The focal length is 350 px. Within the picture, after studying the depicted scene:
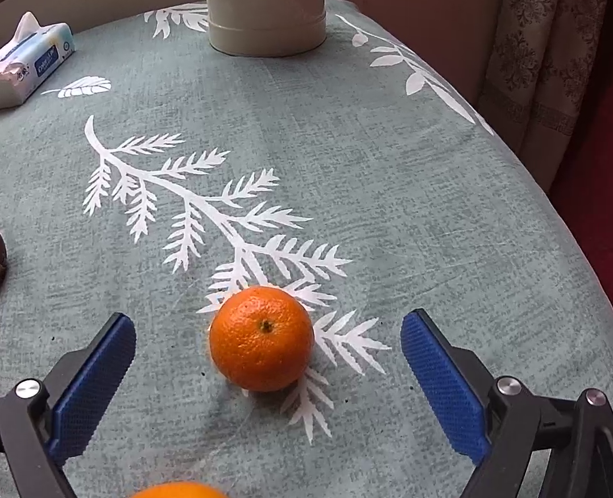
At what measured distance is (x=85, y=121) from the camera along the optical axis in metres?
0.23

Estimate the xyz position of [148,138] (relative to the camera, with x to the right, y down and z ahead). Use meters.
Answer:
(-0.109, -0.076, 0.217)

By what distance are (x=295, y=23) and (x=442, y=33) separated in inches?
21.26

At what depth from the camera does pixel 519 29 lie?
54.9 centimetres

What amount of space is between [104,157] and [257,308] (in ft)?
0.55

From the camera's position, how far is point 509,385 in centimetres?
7.3

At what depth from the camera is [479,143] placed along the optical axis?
215 millimetres

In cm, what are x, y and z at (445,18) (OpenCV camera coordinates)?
(32.1, -48.7, 60.0)

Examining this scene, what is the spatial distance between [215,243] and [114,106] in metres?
0.17

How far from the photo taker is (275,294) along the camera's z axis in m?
0.13

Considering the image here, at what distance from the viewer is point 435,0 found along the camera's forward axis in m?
0.56

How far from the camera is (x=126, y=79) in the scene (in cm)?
26.5

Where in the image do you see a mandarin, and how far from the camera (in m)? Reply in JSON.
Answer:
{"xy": [261, 337], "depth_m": 0.117}

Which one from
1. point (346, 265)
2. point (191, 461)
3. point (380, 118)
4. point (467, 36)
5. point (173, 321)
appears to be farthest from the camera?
point (467, 36)

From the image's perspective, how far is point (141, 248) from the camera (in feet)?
0.56

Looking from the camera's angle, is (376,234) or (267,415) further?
(376,234)

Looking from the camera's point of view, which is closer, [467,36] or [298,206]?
[298,206]

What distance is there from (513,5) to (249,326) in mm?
839
